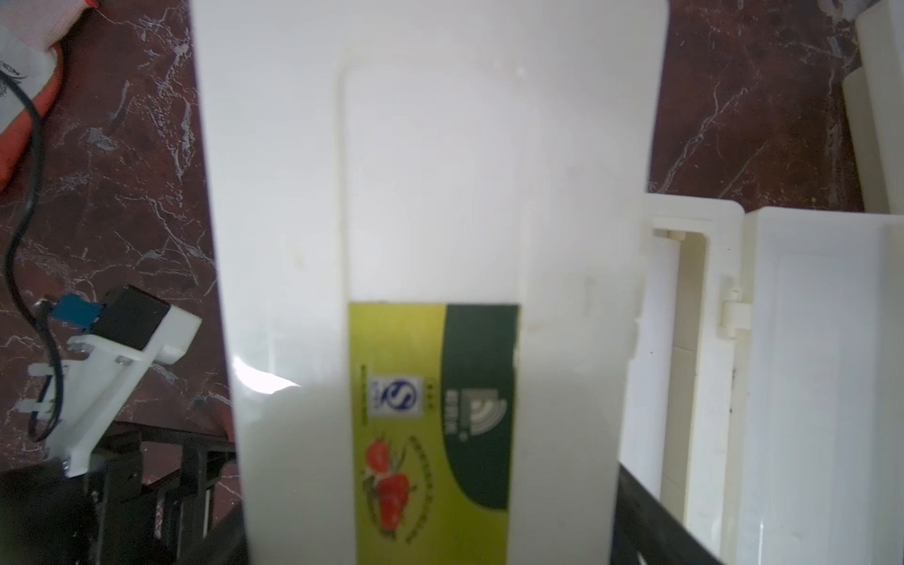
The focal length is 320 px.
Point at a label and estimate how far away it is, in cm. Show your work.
Location: (431, 354)
Opposite edges: (353, 434), (512, 434)
Apparent size = 512 - 353 = 159 px
Physical size ≈ 2.9 cm
Distance = focal length · physical size / apparent size = 320 · 2.9 / 159 = 5.8 cm
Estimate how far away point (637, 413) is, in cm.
19.3
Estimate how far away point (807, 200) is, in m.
0.253
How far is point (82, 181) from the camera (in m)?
0.296
